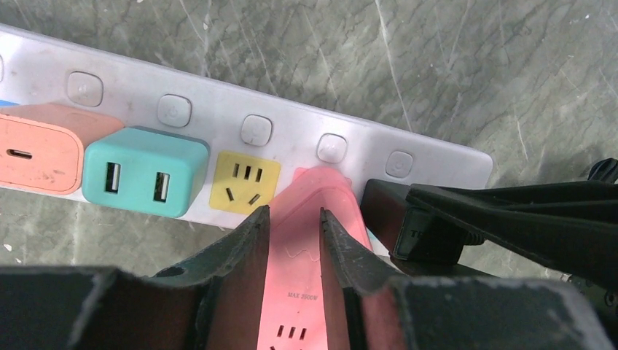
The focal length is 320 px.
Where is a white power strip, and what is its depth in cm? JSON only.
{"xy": [162, 98], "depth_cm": 15.4}
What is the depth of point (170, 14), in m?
0.172
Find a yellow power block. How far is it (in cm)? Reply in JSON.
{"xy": [245, 174], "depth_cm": 17.1}
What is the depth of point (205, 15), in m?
0.174
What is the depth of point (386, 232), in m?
0.147
